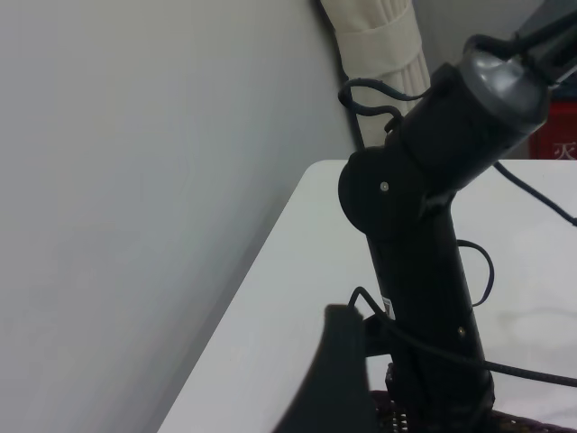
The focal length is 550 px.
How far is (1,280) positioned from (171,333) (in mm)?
282

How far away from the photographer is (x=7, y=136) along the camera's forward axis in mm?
550

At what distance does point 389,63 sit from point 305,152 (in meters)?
0.262

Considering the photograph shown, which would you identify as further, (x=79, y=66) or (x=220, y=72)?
(x=220, y=72)

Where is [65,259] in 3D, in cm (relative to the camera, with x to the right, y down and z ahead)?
(-25.8, 4.0, 62.6)

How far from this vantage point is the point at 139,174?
0.716m

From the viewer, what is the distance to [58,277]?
0.620 meters

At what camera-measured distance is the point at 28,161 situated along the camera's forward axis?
573 mm

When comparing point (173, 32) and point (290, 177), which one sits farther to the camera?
point (290, 177)

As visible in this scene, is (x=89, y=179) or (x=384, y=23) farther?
(x=384, y=23)

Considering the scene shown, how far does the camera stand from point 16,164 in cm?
56.1

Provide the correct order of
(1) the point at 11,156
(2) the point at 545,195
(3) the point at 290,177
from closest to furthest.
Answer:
1. (1) the point at 11,156
2. (2) the point at 545,195
3. (3) the point at 290,177

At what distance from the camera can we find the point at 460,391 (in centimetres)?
39.9

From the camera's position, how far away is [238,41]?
0.887m

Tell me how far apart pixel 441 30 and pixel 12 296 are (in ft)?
3.711

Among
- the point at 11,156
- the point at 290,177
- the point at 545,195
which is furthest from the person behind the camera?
the point at 290,177

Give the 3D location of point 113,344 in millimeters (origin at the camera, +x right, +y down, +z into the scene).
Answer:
(-230, 152, 702)

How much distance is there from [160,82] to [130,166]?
124mm

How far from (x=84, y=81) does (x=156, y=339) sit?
13.97 inches

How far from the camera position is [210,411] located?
2.281ft

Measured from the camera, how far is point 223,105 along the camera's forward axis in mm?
863

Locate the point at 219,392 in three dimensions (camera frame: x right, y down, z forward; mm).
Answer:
(-96, 216, 709)

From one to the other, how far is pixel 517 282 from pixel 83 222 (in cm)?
53.0
